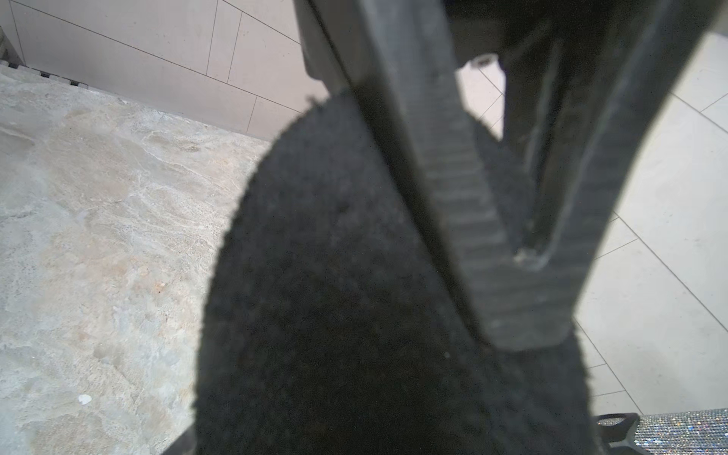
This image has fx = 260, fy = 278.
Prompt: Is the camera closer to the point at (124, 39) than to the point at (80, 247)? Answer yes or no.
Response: no

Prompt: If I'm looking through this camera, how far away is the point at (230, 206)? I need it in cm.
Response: 42.6

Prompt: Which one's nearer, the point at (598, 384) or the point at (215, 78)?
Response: point at (598, 384)

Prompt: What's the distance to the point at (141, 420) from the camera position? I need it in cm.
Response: 23.6

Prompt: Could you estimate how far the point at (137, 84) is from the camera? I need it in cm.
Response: 47.4

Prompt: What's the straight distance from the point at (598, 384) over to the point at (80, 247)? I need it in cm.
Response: 75.4

